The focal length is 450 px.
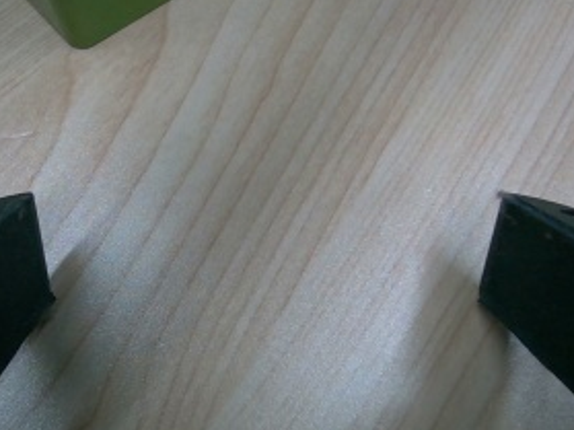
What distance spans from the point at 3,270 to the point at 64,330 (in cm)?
3.2

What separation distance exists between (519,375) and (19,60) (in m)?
0.151

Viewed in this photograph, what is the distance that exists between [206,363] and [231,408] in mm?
11

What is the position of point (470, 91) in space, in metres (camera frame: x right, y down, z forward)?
(0.051, -0.035, 0.133)

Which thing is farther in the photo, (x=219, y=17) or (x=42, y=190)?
(x=219, y=17)

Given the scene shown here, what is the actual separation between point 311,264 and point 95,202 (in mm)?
55

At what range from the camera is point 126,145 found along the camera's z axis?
0.113m

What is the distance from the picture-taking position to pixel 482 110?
13.1cm

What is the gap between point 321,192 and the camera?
0.115m

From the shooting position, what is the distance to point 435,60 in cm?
13.5

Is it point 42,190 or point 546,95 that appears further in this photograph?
point 546,95

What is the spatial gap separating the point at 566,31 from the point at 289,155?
96mm

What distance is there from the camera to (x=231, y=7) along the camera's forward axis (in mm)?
135

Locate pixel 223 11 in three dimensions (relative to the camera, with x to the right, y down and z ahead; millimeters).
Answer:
(-20, -62, 134)

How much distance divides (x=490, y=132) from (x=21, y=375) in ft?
0.430

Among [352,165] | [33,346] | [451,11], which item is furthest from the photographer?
[451,11]

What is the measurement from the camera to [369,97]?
5.03 inches

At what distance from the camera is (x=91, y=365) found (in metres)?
0.092

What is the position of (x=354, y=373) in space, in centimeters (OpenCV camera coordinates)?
(1.4, 3.5, 9.9)

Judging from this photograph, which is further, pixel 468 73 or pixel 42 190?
pixel 468 73

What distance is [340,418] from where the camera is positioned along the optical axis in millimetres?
95

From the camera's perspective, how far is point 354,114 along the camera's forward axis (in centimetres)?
12.5

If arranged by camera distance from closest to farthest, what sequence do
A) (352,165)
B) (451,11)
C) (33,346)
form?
1. (33,346)
2. (352,165)
3. (451,11)
